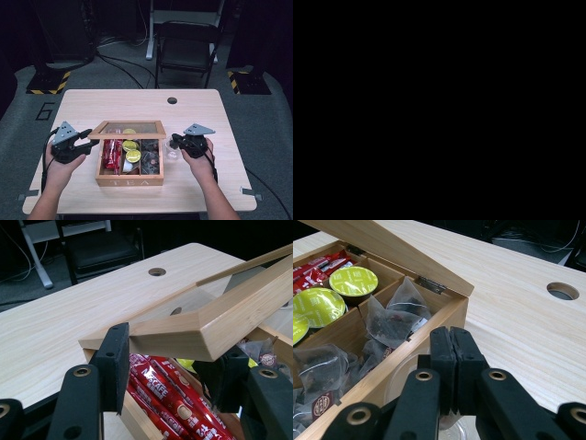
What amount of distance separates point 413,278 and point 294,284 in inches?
5.27

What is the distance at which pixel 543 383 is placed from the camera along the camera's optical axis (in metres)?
0.231

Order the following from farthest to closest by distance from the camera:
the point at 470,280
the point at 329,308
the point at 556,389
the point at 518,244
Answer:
the point at 518,244
the point at 470,280
the point at 556,389
the point at 329,308

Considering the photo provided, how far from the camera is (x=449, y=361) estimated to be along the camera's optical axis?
0.079 meters

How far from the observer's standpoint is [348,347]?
20.7 centimetres

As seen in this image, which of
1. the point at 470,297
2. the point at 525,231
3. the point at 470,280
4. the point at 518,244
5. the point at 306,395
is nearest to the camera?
the point at 306,395

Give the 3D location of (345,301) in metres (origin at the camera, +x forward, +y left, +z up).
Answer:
(0.222, 0.105, 0.032)

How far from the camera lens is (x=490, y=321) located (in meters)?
0.295

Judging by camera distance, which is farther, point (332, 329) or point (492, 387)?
point (332, 329)

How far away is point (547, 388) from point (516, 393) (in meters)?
0.196

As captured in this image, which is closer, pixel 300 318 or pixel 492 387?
pixel 492 387

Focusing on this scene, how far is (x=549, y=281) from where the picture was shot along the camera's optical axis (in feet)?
1.205

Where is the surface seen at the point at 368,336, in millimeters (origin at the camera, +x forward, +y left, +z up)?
(205, 73, -6)

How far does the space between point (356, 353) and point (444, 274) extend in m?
0.132

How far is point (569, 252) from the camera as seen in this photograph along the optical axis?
1.785 m

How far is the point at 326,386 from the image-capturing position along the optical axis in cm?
16.4

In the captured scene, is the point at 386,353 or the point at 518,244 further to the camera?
the point at 518,244

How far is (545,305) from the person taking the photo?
0.324 m

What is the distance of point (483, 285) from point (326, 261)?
0.244 metres

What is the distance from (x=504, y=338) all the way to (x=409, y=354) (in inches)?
6.26

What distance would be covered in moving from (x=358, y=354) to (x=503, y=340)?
0.602ft

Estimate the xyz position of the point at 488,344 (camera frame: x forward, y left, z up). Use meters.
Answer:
(0.267, -0.064, -0.019)

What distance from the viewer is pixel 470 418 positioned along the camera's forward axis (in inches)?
7.83
